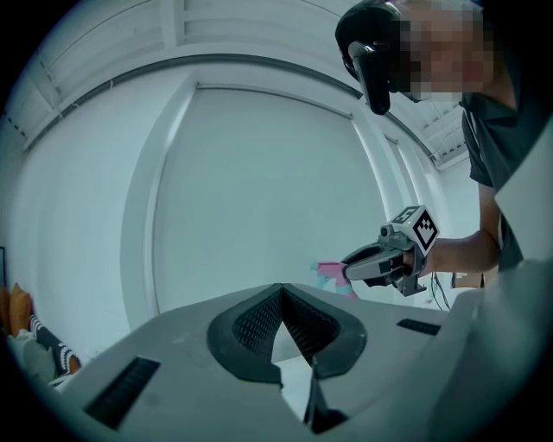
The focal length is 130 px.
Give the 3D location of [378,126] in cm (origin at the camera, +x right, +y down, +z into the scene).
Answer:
(101.5, -96.7, 95.2)

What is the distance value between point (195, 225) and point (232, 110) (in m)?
0.781

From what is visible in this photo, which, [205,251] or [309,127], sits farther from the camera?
[309,127]

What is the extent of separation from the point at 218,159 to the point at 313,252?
0.674 m

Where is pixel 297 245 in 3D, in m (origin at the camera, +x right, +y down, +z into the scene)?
(0.094, 0.115, 0.611)

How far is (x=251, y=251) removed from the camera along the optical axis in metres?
0.550

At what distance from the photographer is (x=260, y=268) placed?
1.784 ft

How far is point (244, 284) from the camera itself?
51.1 centimetres

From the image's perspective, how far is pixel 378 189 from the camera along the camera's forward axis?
90.4 cm

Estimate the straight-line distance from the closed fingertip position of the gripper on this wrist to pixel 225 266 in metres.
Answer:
0.477

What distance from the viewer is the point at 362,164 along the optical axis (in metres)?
0.914

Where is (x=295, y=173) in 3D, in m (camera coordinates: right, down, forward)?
(0.096, -0.266, 0.698)

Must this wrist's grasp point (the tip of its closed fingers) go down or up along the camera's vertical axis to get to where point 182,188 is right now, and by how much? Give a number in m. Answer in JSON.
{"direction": "up", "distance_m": 0.207}

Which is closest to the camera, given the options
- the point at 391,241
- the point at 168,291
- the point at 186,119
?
the point at 391,241

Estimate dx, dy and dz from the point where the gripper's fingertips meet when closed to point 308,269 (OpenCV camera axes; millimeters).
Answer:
(137, 179, 488)

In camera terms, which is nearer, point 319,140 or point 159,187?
point 159,187

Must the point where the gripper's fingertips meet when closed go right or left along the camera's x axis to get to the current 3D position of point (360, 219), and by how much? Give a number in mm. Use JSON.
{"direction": "right", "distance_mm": 529}

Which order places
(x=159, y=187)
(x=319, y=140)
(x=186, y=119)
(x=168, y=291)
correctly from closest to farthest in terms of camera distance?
(x=168, y=291) → (x=159, y=187) → (x=186, y=119) → (x=319, y=140)

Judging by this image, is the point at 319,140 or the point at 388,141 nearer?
the point at 319,140

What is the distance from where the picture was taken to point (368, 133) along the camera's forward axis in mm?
937

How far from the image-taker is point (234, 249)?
53.4 centimetres

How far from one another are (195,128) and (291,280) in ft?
3.230

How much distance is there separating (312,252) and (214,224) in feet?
1.550

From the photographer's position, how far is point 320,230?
0.663 meters

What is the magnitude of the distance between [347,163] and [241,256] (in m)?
0.944

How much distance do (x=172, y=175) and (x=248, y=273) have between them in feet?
1.931

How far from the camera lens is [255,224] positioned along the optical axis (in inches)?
22.85
